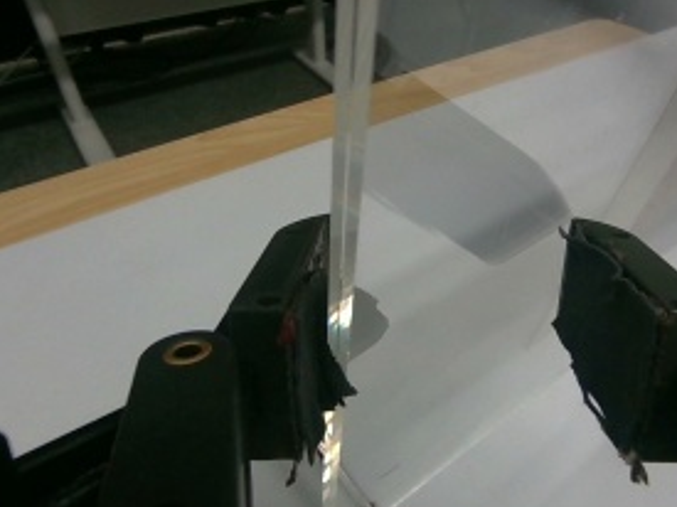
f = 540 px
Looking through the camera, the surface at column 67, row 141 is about 61.0 in away.
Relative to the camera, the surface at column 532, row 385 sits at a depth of 8.3 in.
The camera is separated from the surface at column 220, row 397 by 2.5 in.
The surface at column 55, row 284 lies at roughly 10.4 in from the camera.
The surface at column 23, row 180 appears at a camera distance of 56.0 in.
